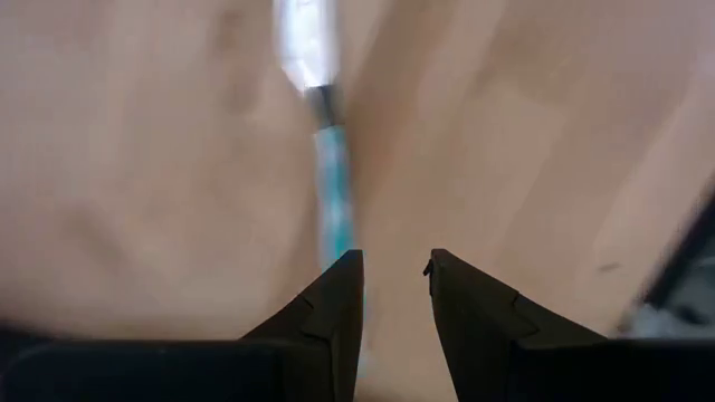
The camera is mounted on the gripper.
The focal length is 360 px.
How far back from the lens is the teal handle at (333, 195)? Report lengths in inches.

6.2

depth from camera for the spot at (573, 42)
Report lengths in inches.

5.9

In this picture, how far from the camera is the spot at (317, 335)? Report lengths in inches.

2.4

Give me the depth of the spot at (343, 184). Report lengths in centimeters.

15.7

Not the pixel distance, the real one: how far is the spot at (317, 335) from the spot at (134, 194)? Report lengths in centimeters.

12.6

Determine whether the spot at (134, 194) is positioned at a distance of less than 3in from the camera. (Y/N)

N

